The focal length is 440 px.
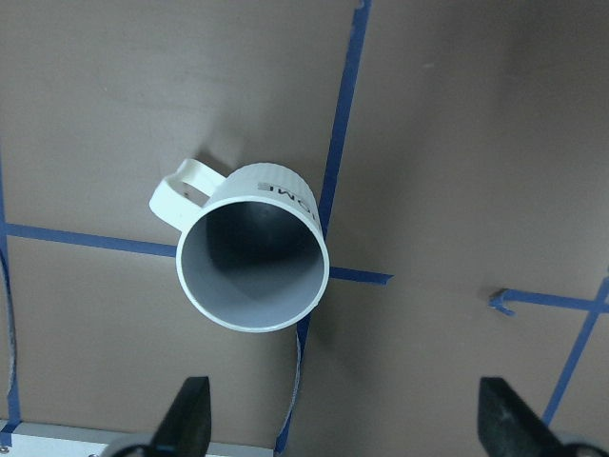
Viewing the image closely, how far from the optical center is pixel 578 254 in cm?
35.2

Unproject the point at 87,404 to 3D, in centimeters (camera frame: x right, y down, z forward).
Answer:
(-19.6, 15.5, 39.3)

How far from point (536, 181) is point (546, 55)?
88 millimetres

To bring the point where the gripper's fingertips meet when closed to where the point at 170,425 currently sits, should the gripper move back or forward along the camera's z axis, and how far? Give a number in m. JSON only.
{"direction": "back", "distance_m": 0.045}

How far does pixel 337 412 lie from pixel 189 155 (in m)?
0.262

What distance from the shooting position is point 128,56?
29.2 centimetres

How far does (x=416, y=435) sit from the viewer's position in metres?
0.415

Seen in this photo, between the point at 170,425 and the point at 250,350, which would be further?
the point at 250,350

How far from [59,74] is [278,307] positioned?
214 millimetres

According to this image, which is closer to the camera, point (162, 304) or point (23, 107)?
point (23, 107)

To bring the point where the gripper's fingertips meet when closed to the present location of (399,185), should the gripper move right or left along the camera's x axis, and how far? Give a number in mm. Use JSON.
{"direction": "right", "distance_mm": 56}

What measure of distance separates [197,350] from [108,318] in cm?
7.8

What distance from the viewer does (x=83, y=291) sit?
0.354 meters

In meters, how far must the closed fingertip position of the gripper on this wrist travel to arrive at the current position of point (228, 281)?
0.146

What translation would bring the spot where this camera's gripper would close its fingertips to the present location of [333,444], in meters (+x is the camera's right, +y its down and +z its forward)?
(0.013, 0.144, 0.256)

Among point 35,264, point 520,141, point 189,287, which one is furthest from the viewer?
point 35,264

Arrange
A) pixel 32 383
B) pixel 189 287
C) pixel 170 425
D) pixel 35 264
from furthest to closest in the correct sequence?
pixel 32 383 > pixel 35 264 > pixel 189 287 > pixel 170 425

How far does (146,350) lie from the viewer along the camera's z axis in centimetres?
37.5

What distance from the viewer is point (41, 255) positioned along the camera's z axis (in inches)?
13.46

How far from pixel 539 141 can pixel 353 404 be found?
0.268 m

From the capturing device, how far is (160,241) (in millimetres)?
340

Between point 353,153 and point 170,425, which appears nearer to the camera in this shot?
point 170,425

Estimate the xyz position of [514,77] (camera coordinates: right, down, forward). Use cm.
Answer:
(14.2, -10.5, 30.3)

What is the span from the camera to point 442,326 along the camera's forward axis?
0.373 meters

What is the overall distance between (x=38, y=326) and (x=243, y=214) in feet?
0.654

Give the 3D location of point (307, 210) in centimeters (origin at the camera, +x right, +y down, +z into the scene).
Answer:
(0.0, -1.1, 25.2)

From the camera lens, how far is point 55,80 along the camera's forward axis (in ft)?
0.973
